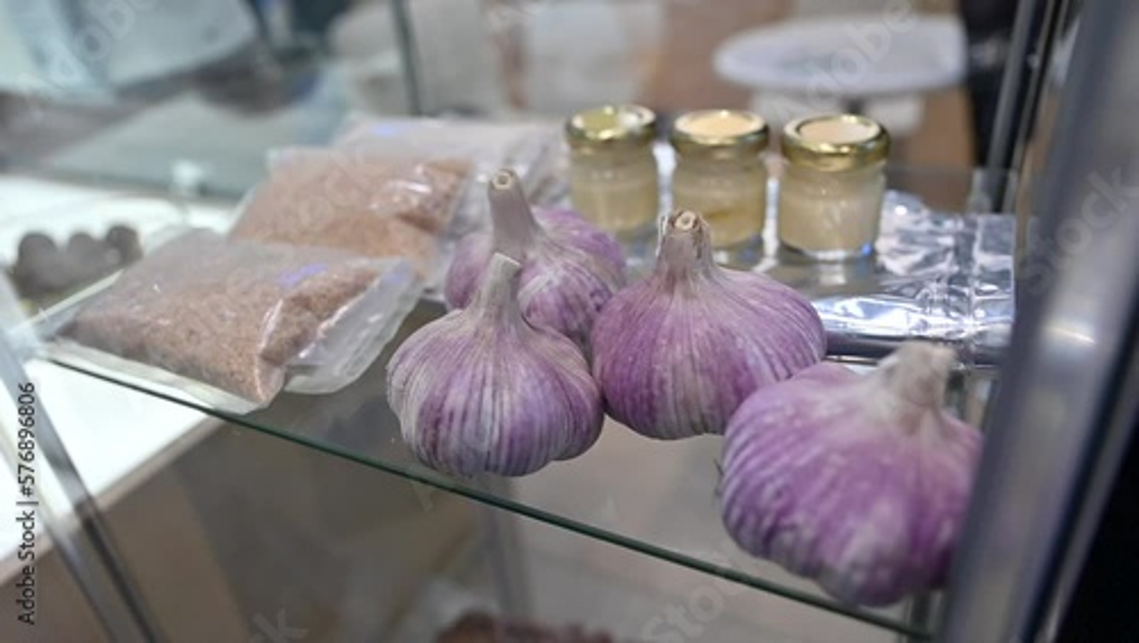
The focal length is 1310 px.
Find the true width of the glass jar near [832, 185]. Report lengths in inches.
1.6in
Is the purple garlic bulb near [853, 475]'s width under 4in?
Yep
Depth reading at the gold jar lid near [834, 142]? Report lengths in inches.
19.1in
I'm curious how long the gold jar lid near [834, 142] is. Report lengths in inches.
1.6in
